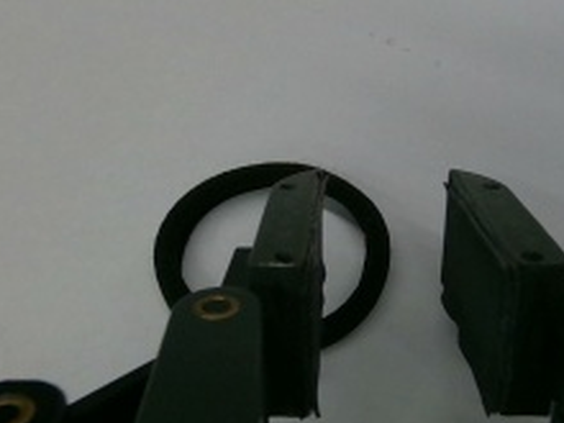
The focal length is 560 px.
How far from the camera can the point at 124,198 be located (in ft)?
0.452

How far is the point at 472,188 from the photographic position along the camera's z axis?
0.087m

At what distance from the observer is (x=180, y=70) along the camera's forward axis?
0.154m

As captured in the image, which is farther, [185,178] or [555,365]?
[185,178]

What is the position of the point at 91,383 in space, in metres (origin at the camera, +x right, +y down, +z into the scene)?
(-0.038, 0.035, 0.119)

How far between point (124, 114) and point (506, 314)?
0.113 metres

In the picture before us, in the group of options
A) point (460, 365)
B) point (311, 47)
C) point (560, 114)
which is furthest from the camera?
point (311, 47)

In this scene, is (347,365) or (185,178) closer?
(347,365)

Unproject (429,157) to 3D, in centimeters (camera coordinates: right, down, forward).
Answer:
(3.5, -1.3, 12.8)

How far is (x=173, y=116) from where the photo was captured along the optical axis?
0.147m

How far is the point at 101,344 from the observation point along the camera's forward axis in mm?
122

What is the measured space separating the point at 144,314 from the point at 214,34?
0.080 metres

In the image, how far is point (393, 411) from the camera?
106 millimetres

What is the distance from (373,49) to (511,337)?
3.80 inches

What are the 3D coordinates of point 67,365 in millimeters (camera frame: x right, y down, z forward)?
(-44, 32, 122)

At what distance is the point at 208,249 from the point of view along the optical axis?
0.128 meters

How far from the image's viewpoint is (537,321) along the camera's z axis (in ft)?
0.226

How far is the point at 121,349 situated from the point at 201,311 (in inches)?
2.31

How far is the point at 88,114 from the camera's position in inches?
5.99

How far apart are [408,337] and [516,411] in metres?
0.038

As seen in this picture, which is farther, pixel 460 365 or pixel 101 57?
pixel 101 57

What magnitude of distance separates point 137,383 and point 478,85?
0.107 m

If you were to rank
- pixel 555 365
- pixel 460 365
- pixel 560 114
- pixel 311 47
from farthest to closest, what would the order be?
1. pixel 311 47
2. pixel 560 114
3. pixel 460 365
4. pixel 555 365
